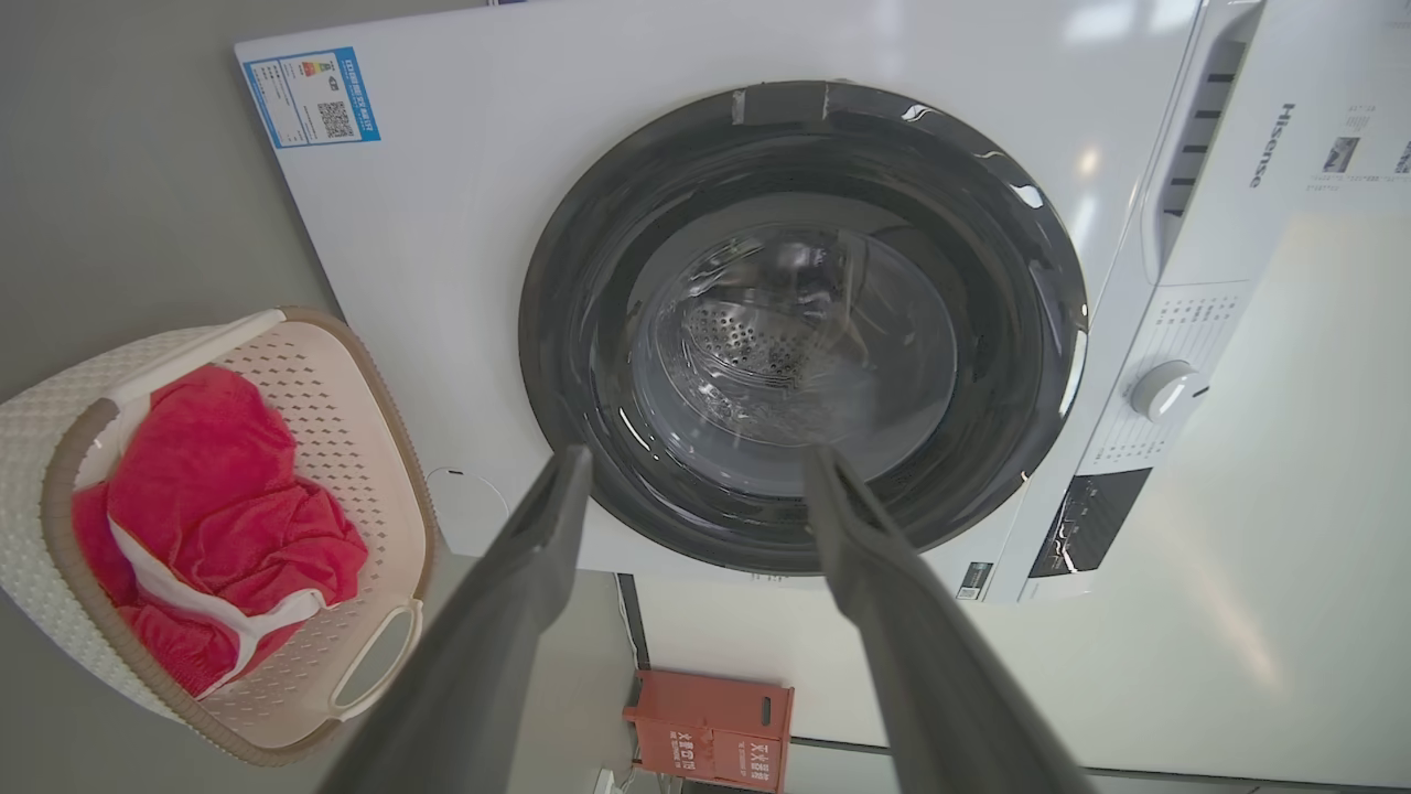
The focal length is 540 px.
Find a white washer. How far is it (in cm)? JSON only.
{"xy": [497, 97], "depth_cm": 42.3}
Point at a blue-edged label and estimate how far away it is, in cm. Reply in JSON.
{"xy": [311, 92], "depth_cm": 44.5}
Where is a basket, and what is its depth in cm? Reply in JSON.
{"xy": [271, 715], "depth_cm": 39.1}
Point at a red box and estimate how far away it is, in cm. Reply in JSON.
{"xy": [712, 720], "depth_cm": 134.9}
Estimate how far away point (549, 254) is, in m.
0.459
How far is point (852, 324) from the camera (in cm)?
50.8
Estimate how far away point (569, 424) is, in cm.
55.6
